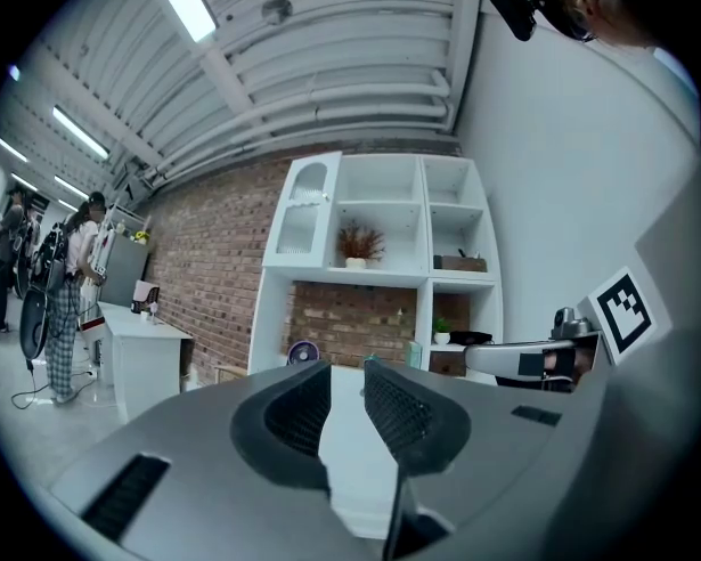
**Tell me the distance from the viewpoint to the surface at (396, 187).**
Around 0.975 m.

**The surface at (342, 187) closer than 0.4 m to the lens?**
No.

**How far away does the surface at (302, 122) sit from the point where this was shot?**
Around 1.055 m.

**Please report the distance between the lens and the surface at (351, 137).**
Around 1.262 m.

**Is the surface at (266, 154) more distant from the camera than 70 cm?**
Yes.

